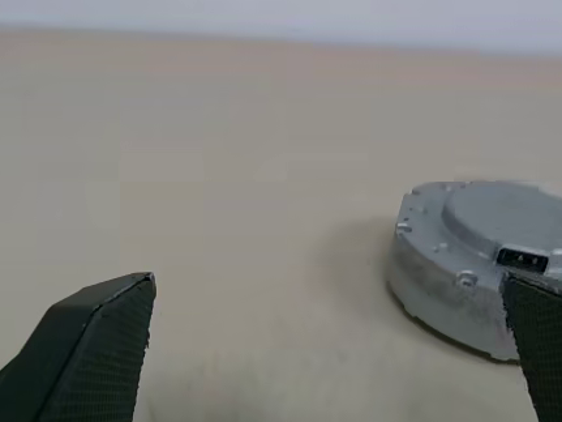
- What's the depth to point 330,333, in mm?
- 184 mm
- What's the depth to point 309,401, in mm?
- 156 mm
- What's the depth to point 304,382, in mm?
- 163 mm
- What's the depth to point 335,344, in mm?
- 179 mm
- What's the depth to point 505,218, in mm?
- 187 mm
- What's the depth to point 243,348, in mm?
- 174 mm
